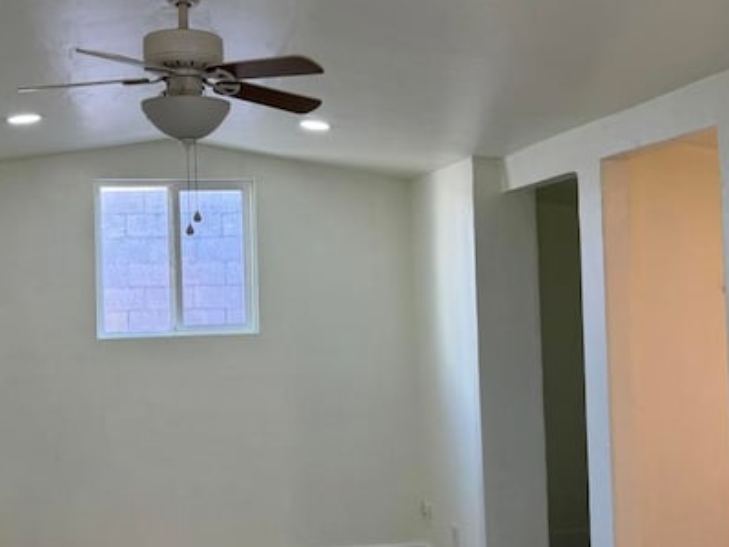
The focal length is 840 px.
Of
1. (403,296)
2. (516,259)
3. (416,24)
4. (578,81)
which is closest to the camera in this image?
(416,24)

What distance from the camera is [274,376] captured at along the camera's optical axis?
5.09 meters

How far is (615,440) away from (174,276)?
2.76 m

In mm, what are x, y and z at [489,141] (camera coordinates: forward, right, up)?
(3949, 565, 605)

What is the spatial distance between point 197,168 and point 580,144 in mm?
2378

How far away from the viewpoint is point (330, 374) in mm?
5168

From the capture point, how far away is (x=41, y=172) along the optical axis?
15.8 ft

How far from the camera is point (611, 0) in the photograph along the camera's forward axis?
6.96 ft

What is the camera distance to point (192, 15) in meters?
2.46

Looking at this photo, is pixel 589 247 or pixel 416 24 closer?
pixel 416 24

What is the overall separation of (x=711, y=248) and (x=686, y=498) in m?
1.01

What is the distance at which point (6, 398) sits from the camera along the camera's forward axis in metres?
4.69

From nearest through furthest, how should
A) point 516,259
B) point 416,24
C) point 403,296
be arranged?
point 416,24, point 516,259, point 403,296

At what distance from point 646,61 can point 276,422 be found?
3.21 metres

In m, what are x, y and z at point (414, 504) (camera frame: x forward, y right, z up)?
(5.23, 0.30, -1.42)

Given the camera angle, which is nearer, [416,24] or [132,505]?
[416,24]

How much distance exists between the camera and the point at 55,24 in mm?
2417

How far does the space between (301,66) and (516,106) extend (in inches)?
53.2

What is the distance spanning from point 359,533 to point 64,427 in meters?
1.89

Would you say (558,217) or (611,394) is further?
(558,217)

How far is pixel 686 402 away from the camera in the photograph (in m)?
3.52

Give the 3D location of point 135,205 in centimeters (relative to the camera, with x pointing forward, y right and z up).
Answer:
(499, -138, 41)

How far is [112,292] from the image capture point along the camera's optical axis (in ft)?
16.2
